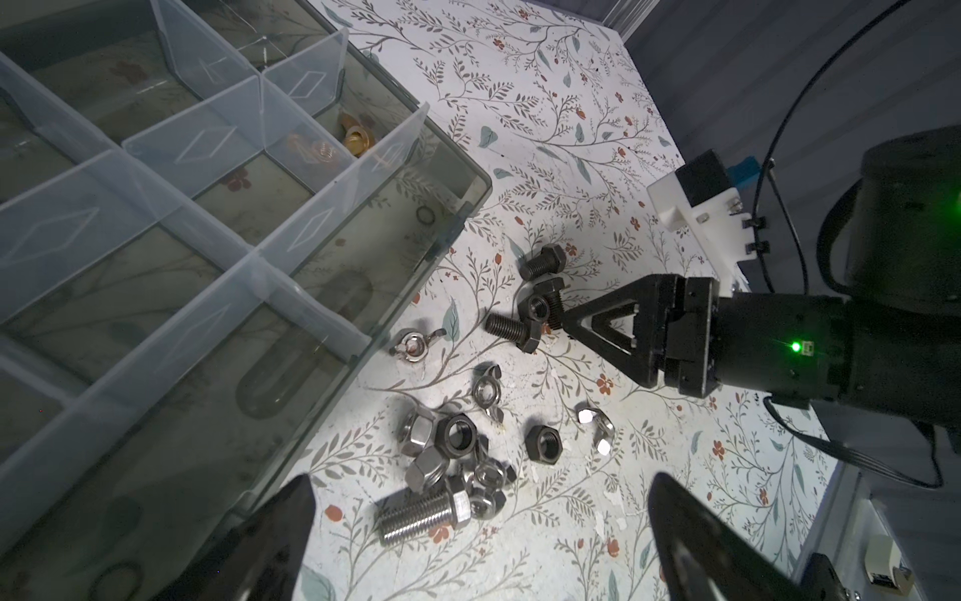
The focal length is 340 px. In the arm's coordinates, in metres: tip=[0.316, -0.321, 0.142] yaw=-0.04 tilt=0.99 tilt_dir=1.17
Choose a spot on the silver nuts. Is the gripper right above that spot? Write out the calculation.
Silver nuts: at (415, 439)
Spot straight below the gripper: (379, 478)
Error right in the image ≈ 0.012 m
Error up in the image ≈ 0.019 m
Image right, in the arm's axes = (cos(yaw), sin(yaw)) = (cos(-0.04), sin(-0.04)) = (0.999, -0.040)
Image up, in the arm's axes = (-sin(yaw), cos(yaw)) = (0.040, 0.999)
Move = error right · image right + error up · image up = 0.012 · (0.999, -0.040) + 0.019 · (0.040, 0.999) = (0.013, 0.019) m
New position = tip + move = (0.316, -0.321) + (0.013, 0.019) = (0.329, -0.302) m
Length of the move = √(0.013² + 0.019²) = 0.023 m
Lined up (within 0.02 m)? 0.023 ≥ 0.02, so no
